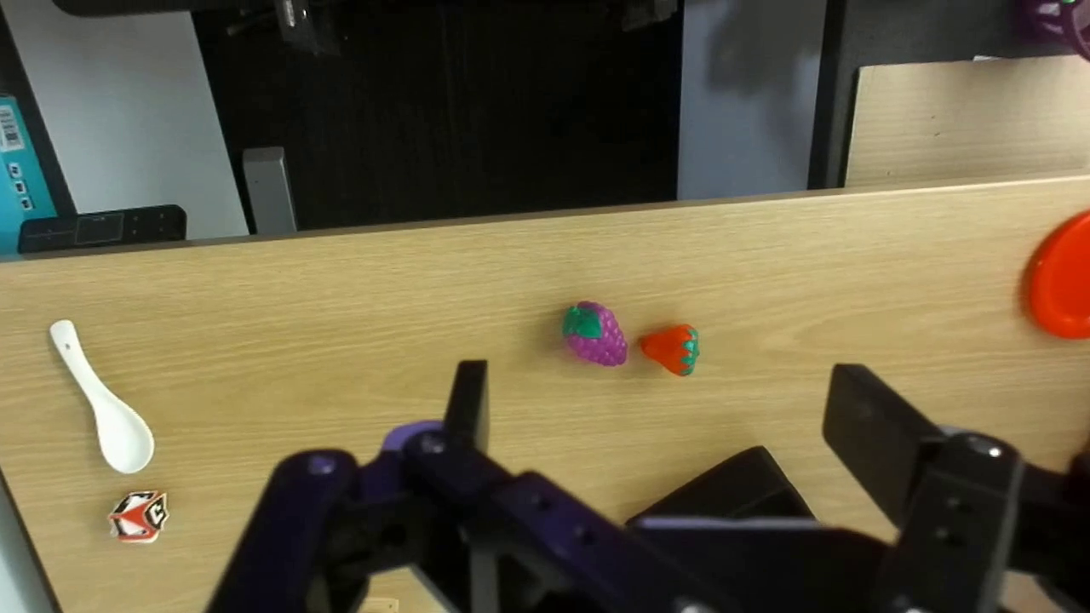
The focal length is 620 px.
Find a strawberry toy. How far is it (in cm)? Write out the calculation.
Position in the image: (673, 349)
Edges: (642, 353), (698, 349)
Apparent size = √((698 − 642)² + (353 − 349)²) = 56 px
Physical size ≈ 5.1 cm
Depth = focal length × physical size ÷ apparent size = 620 × 5.1 ÷ 56 = 56.5 cm
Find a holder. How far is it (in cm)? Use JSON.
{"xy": [733, 487], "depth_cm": 61.7}
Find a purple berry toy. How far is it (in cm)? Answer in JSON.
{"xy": [598, 337], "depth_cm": 52.8}
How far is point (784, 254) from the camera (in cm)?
56.8
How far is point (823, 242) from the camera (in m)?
0.569
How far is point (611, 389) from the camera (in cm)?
59.7
